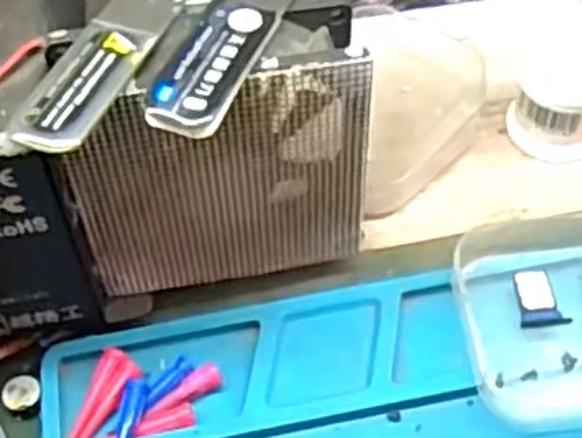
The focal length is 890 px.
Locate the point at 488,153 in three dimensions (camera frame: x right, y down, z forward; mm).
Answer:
(71, -23, 317)

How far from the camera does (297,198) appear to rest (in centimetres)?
26.5

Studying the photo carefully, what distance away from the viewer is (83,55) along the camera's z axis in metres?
0.21

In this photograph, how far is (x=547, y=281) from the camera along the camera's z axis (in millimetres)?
269

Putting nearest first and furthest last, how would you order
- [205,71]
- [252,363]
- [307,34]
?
1. [205,71]
2. [307,34]
3. [252,363]

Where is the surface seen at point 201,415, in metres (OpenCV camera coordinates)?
(-0.025, 0.055, 0.252)

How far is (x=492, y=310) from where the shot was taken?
26.4cm

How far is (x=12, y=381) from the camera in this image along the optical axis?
26.0 centimetres

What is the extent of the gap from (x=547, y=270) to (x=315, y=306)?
0.07 metres

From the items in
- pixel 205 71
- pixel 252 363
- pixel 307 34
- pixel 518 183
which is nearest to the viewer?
pixel 205 71

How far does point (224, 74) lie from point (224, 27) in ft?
0.05

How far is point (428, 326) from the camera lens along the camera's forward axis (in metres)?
0.27

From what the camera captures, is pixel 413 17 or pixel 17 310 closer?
pixel 17 310

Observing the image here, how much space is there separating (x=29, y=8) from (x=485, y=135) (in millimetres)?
165

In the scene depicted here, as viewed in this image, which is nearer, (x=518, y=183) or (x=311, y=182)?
(x=311, y=182)

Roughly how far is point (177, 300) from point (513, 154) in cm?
13.1

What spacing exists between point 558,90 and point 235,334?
134 millimetres

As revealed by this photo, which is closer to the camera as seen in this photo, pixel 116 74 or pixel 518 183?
pixel 116 74

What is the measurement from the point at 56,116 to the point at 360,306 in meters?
0.11

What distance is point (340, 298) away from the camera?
274 millimetres

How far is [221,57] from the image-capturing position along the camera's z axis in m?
0.21

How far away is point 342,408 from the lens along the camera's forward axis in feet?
0.83

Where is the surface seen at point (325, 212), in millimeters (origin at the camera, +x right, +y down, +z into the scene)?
(10, -2, 269)
